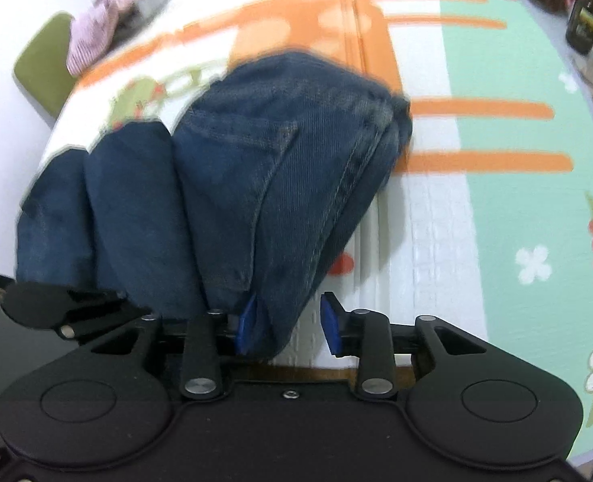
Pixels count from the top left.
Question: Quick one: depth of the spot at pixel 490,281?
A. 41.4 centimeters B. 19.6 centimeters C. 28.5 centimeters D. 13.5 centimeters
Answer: B

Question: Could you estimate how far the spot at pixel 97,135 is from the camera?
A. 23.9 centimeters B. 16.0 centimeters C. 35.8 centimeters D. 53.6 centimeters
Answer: C

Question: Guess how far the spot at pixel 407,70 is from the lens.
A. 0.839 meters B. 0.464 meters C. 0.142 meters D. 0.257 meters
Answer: D

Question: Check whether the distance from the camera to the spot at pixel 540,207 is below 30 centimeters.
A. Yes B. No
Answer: A

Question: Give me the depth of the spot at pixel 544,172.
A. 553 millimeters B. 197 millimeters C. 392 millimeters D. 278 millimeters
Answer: B

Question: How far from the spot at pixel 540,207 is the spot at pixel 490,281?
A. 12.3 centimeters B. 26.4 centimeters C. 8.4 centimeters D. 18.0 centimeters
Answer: C

